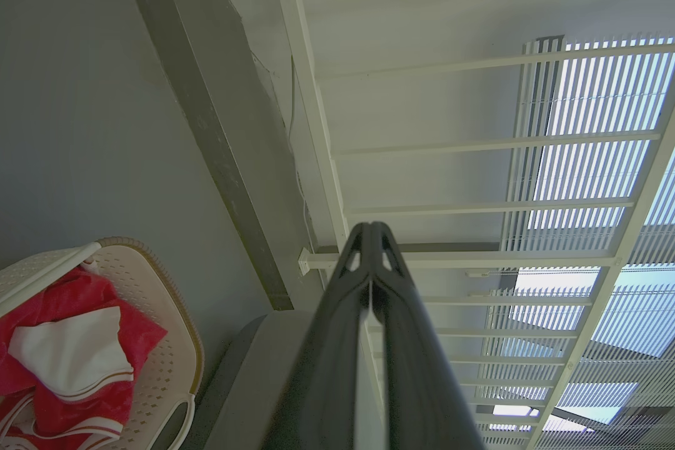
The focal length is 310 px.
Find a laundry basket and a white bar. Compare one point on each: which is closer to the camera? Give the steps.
Laundry basket: at (169, 379), depth ≈ 45.1 cm
White bar: at (536, 141), depth ≈ 71.1 cm
Depths: 45.1 < 71.1
Closer to the camera: laundry basket
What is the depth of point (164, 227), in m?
0.572
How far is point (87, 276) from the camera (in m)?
0.363
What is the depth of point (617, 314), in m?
1.166
